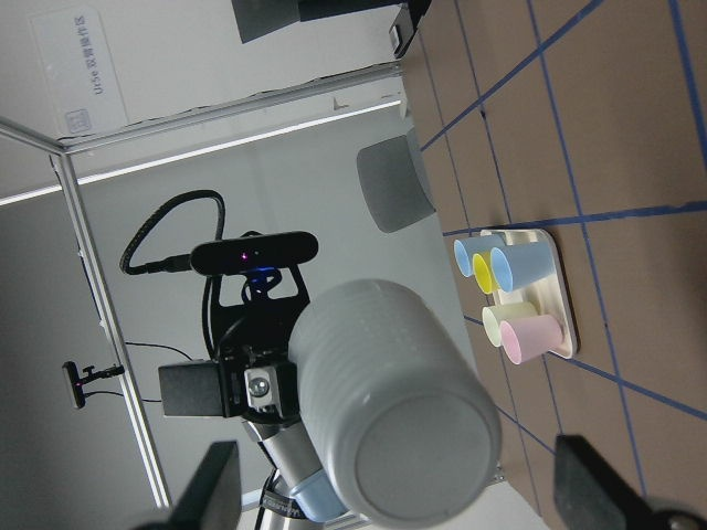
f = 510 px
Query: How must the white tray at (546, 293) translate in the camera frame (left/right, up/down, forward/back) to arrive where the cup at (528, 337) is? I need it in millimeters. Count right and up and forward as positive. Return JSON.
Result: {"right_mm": -41, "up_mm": -71, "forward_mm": -33}
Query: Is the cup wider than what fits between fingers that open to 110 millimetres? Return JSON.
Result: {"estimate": false}
